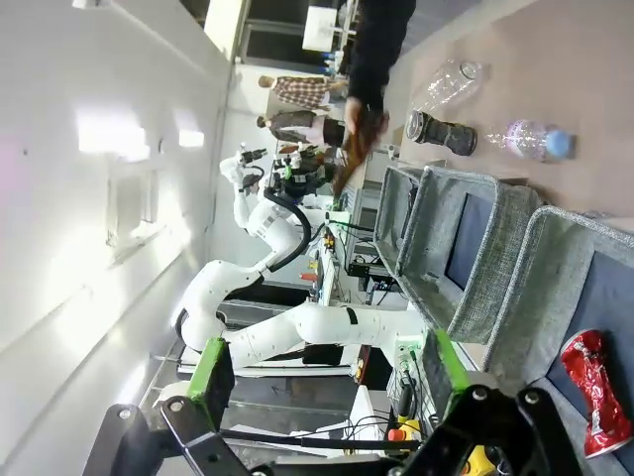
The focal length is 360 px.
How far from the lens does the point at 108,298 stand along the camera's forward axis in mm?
2710

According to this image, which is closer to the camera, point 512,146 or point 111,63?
point 512,146

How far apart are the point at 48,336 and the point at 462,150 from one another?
2534 mm

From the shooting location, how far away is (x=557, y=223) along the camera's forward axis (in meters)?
0.318

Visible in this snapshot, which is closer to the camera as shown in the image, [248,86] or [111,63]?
[111,63]

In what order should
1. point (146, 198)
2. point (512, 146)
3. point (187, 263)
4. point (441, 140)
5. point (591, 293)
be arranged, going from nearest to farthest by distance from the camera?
point (591, 293)
point (512, 146)
point (441, 140)
point (146, 198)
point (187, 263)

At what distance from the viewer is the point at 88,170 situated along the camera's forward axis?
7.311ft

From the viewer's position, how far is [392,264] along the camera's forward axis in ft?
2.694

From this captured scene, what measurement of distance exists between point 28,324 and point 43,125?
1218mm

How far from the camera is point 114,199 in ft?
8.768

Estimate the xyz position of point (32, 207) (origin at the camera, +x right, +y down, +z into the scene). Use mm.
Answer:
(-1706, -225, 1654)

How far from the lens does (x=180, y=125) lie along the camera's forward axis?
12.843 ft

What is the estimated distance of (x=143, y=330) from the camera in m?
3.494

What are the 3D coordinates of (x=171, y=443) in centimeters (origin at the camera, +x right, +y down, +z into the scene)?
(-4.3, 5.9, 8.9)

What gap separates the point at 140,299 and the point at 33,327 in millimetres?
1689

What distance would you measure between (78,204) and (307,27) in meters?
4.062

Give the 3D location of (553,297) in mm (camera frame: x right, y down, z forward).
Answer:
(273, 60, 351)

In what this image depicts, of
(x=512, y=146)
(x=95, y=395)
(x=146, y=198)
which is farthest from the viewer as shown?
(x=146, y=198)

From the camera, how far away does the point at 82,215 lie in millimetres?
2240

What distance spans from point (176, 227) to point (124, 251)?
1322mm

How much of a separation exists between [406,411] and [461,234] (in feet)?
2.108

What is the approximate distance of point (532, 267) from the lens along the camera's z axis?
340mm

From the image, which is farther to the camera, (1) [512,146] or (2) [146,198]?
(2) [146,198]
